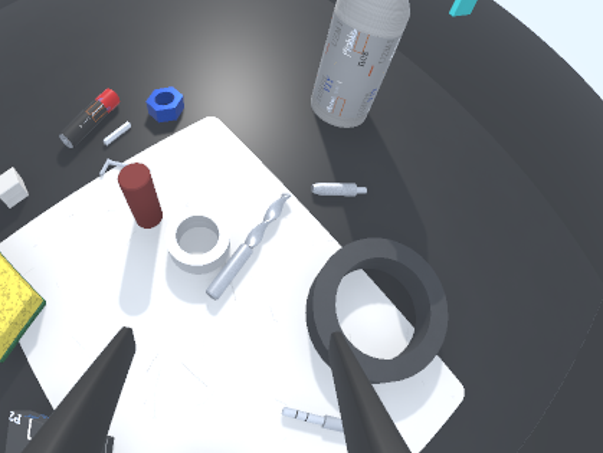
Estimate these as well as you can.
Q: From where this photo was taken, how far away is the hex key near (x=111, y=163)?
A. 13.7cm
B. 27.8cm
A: B
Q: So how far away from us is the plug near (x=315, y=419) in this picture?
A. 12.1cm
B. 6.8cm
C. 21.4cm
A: C
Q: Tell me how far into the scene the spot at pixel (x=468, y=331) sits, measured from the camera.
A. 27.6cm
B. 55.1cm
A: A
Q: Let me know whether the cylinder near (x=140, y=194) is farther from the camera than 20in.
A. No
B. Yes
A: A
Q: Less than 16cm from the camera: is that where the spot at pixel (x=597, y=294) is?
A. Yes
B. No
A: B
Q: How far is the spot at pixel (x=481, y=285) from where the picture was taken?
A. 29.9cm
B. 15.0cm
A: A
